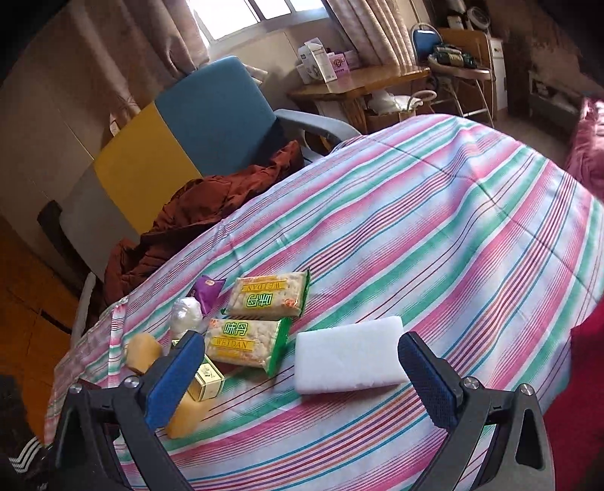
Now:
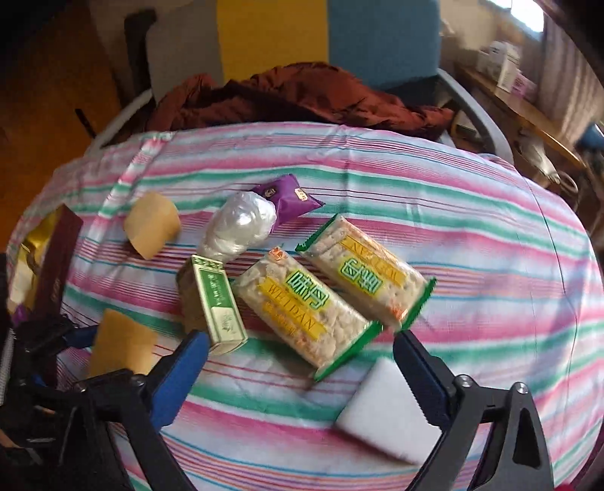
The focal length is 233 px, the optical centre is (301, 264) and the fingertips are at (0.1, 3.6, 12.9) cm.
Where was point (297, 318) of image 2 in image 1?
[237, 347]
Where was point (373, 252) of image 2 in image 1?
[260, 283]
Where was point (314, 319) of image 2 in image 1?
[246, 340]
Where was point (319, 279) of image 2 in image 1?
[241, 319]
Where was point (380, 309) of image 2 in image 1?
[280, 309]
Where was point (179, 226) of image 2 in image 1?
[160, 346]
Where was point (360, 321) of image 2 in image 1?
[273, 324]
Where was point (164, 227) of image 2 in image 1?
[150, 350]
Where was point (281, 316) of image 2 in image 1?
[229, 351]
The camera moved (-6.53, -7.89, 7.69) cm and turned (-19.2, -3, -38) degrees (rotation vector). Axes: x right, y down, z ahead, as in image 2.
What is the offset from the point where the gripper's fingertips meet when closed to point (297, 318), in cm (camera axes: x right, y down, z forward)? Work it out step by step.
Match in image 1: (237, 347)
Lens distortion: small
Corrected for the turn = (237, 347) rotated by (19.2, 3, 38) degrees = (240, 221)
Disparity in y = 221 − 318 = -97 px
Pixels from centre = 221 − 264 = -43 px
Depth = (focal length × move down − pixels from centre × move ahead) ÷ disparity = (233 × (-7.89) − (-43) × 7.69) ÷ (-97) = (-1838.37 − (-330.67)) ÷ (-97) = -1507.7 ÷ (-97) = 15.5 cm
Right of the camera = (x − centre x) × depth ÷ focal length = (297 − 301) × 15.5 ÷ 233 = -0.3 cm
Down from the camera = (y − centre y) × depth ÷ focal length = (318 − 264) × 15.5 ÷ 233 = 3.6 cm
From the fingertips = (right, down, depth) − fingertips = (-0.3, 3.6, 15.5) − (0.1, 3.6, 12.9) = (-0.4, 0.0, 2.6) cm
Would the fingertips close on that exact spot? no
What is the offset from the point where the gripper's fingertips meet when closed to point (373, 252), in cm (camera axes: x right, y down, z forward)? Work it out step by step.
Match in image 1: (260, 283)
Lens distortion: small
Corrected for the turn = (260, 283) rotated by (19.2, 3, 38) degrees = (293, 183)
Disparity in x = 293 − 373 = -80 px
Pixels from centre = 293 − 301 = -8 px
Depth = (focal length × move right − pixels from centre × move ahead) ÷ disparity = (233 × (-6.53) − (-8) × 7.69) ÷ (-80) = (-1521.49 − (-61.52)) ÷ (-80) = -1459.97 ÷ (-80) = 18.2 cm
Right of the camera ≈ 5.9 cm
Down from the camera ≈ -1.0 cm
From the fingertips = (right, down, depth) − fingertips = (5.9, -1.0, 18.2) − (0.1, 3.6, 12.9) = (5.8, -4.6, 5.3) cm
Would the fingertips close on that exact spot? no
